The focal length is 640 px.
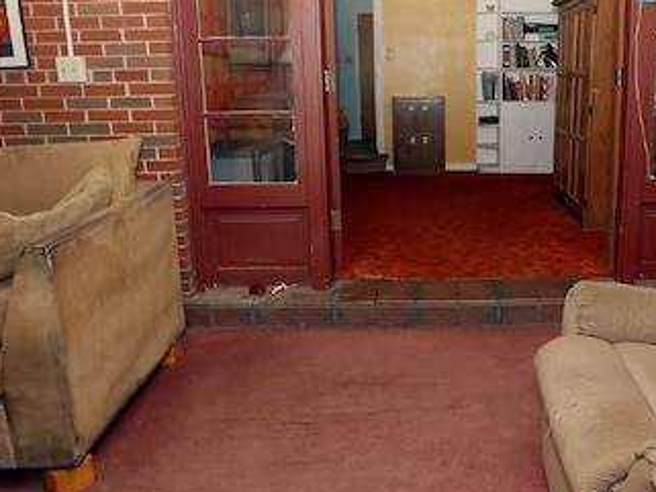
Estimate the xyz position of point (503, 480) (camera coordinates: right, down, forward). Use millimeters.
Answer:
(561, 740, 2017)

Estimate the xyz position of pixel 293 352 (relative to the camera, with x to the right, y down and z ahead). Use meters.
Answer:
(-0.14, 0.48, 3.07)

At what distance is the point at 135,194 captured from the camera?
2.64 metres

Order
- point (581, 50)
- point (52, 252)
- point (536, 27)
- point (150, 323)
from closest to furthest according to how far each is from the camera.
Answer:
point (52, 252)
point (150, 323)
point (581, 50)
point (536, 27)

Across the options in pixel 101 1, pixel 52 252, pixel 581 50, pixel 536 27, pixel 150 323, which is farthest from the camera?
pixel 536 27

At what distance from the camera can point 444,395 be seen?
256 cm

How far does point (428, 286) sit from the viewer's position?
3.41 metres

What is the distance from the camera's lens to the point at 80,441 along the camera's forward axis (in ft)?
7.09

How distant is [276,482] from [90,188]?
1.16m

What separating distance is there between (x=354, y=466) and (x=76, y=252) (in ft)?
3.61

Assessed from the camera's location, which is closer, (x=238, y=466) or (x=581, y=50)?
(x=238, y=466)

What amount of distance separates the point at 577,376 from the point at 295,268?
2.09m

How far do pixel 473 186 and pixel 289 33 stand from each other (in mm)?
3209

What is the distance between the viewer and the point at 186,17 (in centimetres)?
332

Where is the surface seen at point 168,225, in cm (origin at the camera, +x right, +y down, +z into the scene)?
(-66, -10, 292)

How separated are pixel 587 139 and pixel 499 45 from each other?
257 cm

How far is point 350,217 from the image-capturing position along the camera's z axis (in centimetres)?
507

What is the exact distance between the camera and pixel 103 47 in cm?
336

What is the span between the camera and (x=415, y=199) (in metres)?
5.58

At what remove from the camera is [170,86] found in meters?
3.34

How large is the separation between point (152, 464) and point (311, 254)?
144 centimetres

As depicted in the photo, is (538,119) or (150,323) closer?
(150,323)

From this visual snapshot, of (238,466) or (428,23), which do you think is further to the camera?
(428,23)
